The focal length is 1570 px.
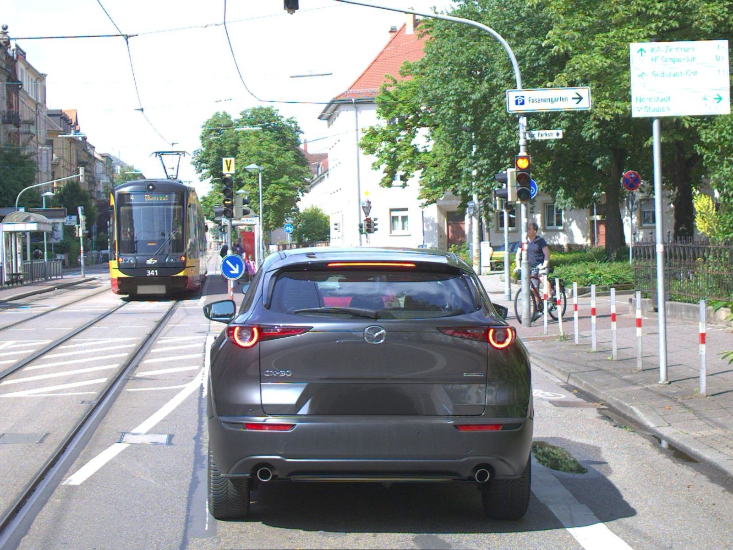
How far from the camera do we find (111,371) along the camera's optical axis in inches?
758

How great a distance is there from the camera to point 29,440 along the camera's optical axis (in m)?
12.4

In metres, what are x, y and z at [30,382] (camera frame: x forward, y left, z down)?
(17.77, 3.81, 1.21)

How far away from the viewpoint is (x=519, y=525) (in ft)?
26.8

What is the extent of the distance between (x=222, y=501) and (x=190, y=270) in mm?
35971

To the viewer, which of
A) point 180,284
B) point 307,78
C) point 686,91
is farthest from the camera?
point 307,78

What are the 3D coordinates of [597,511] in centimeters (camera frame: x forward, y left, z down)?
(955, -140, 142)

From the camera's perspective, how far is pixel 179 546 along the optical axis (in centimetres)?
810

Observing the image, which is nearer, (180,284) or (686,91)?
(686,91)

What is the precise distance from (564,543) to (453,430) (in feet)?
2.82

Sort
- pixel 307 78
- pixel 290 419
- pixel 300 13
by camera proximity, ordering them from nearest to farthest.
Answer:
pixel 290 419, pixel 300 13, pixel 307 78

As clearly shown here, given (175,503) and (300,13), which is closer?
(175,503)

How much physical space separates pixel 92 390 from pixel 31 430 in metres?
3.81

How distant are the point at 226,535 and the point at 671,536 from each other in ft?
8.02

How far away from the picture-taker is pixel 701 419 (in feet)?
46.2

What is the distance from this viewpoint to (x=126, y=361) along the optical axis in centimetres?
2069

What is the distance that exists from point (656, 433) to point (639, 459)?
2.22 metres

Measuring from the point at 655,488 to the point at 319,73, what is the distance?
174 feet

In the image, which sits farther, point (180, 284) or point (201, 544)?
point (180, 284)

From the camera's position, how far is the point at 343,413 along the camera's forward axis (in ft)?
26.6

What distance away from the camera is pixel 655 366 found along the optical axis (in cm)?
1779

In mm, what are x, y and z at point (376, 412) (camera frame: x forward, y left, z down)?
(8184, -52, 711)

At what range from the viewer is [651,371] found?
58.5ft
